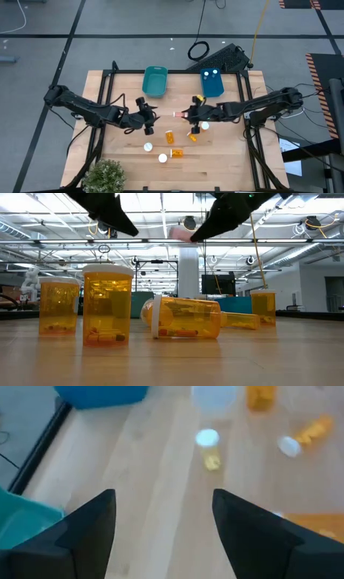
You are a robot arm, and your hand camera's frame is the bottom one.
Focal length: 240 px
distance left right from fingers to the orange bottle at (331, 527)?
right 17.8 centimeters
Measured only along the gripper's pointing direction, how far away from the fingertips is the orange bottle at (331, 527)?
10.5 centimeters
